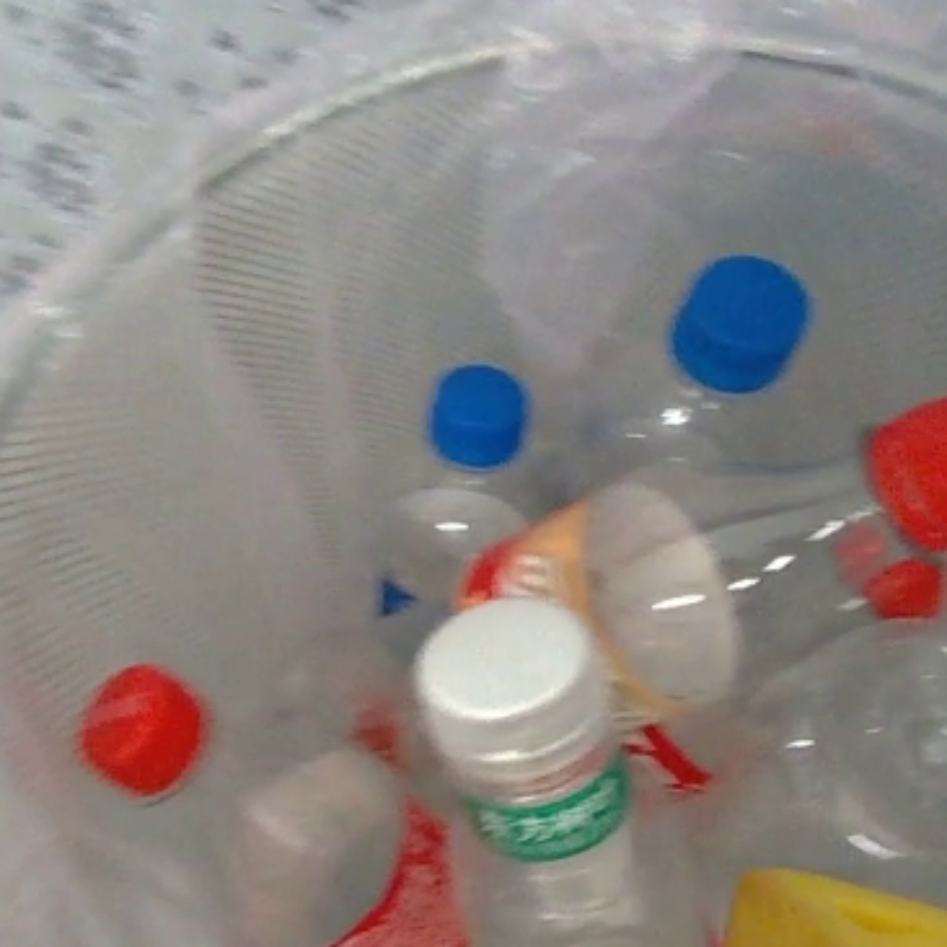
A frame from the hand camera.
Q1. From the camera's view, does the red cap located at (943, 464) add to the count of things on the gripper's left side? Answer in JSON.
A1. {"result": "no"}

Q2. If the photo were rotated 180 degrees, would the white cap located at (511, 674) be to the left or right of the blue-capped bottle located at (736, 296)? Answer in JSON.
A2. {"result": "right"}

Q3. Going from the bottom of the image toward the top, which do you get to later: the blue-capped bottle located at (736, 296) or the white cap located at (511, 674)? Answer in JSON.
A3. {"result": "the blue-capped bottle"}

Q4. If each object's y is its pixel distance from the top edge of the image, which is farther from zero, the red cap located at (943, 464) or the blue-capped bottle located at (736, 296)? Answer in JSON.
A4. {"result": "the red cap"}

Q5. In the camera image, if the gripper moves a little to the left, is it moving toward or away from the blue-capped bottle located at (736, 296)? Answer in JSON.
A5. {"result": "away from"}

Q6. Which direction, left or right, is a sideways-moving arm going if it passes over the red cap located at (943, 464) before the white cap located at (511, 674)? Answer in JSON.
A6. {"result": "left"}

